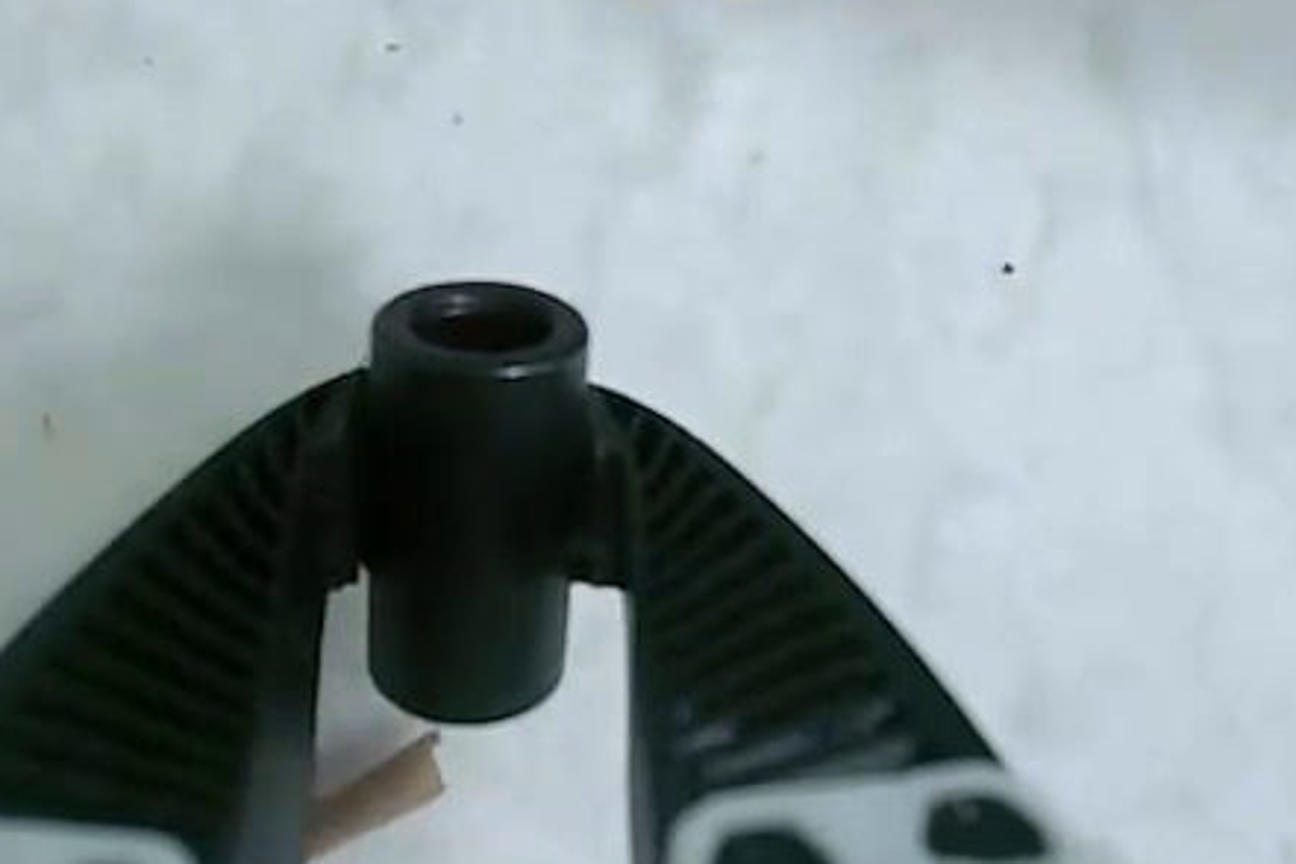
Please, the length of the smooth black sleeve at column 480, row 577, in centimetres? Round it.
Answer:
4 centimetres
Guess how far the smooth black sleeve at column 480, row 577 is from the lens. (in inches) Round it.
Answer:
5 inches
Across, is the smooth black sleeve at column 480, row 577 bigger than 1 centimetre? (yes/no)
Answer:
yes
